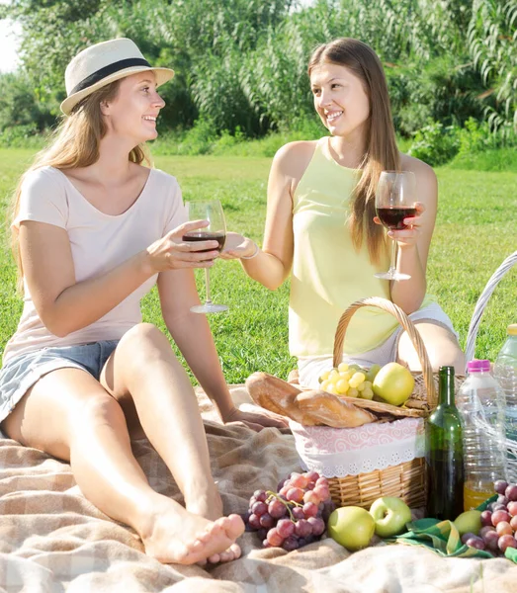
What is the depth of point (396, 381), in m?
2.498
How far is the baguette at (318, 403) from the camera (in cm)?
239.6
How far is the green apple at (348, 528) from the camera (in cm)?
232.8
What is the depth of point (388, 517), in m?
2.381
